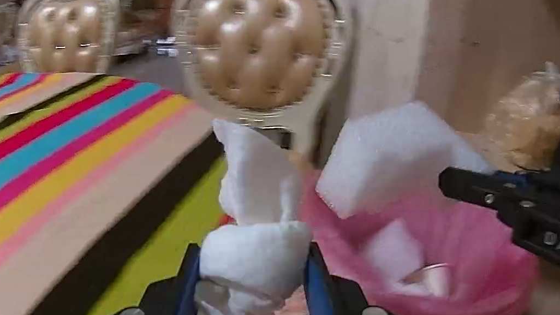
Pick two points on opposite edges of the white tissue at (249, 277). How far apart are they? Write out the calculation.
True size ≈ 3.2 cm
Opposite edges: (200, 267), (295, 288)
Apparent size = √((295 − 200)² + (288 − 267)²) = 97 px
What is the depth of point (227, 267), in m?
0.101
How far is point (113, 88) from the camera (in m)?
0.631
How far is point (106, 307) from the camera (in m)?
0.197
